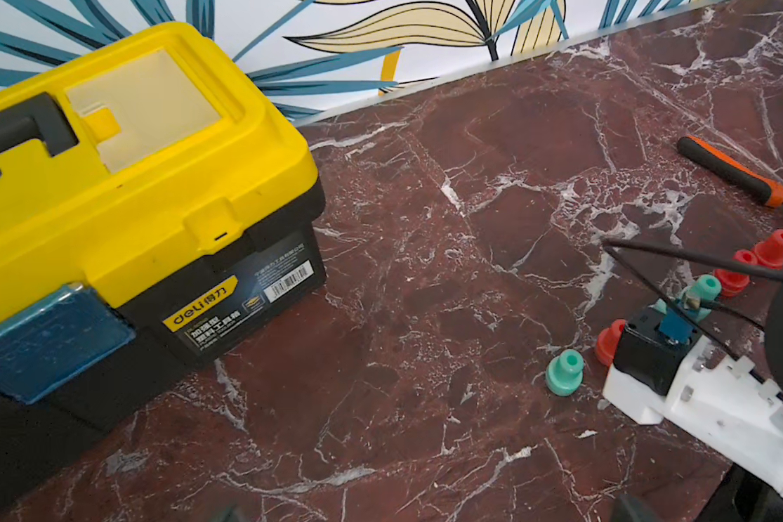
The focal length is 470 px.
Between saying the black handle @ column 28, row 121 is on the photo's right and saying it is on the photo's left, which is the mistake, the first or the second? The first
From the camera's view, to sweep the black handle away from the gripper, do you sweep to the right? No
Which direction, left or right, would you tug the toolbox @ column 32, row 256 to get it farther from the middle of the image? Left
